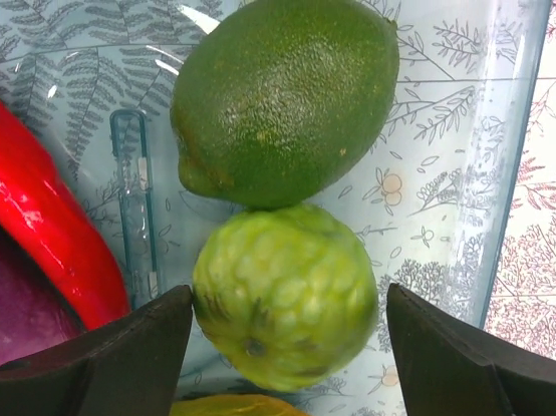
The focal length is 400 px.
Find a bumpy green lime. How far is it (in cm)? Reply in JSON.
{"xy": [286, 306], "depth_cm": 12.5}
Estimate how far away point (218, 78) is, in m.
0.118
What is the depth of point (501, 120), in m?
0.194
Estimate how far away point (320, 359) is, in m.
0.134
